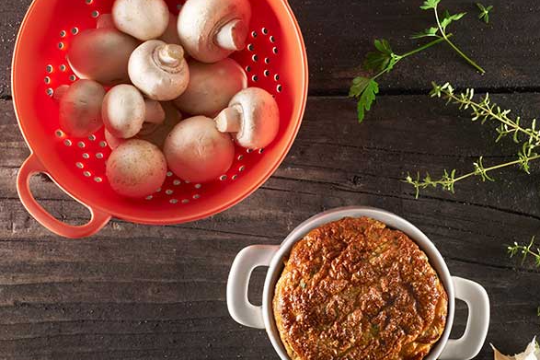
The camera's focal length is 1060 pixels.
[request] Guess how far the white ceramic ramekin is from the lens. No need to be exact.
[reply] 57 centimeters
[request] How far is the white button mushroom @ 214,23 from me, looking through this camera? No need to be exact.
[reply] 56 centimeters
